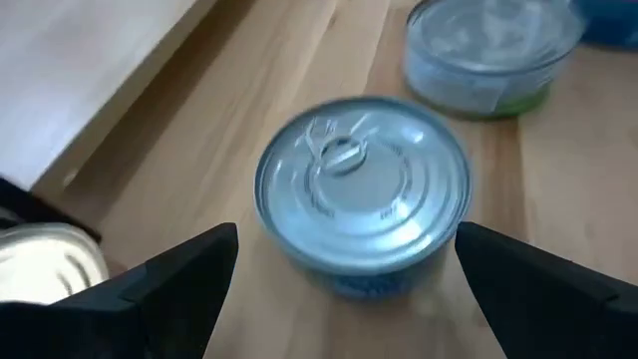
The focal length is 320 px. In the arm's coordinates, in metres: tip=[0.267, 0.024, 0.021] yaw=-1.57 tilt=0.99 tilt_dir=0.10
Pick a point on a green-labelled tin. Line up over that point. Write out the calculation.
Green-labelled tin: at (488, 50)
Spot straight below the gripper: (352, 246)
Error right in the picture ≈ 0.077 m
Error up in the picture ≈ 0.102 m
Picture right, in the arm's axes = (cos(yaw), sin(yaw)) = (cos(-1.57), sin(-1.57)) = (0.001, -1.000)
Picture up, in the arm's axes = (-sin(yaw), cos(yaw)) = (1.000, 0.001)
Move = error right · picture right + error up · picture up = 0.077 · (0.001, -1.000) + 0.102 · (1.000, 0.001) = (0.102, -0.077) m
Target = tip + move = (0.267, 0.024) + (0.102, -0.077) = (0.369, -0.053) m
Length of the move = √(0.102² + (-0.077)²) = 0.128 m
Lined up before moving (within 0.02 m)? 0.128 ≥ 0.02, so no
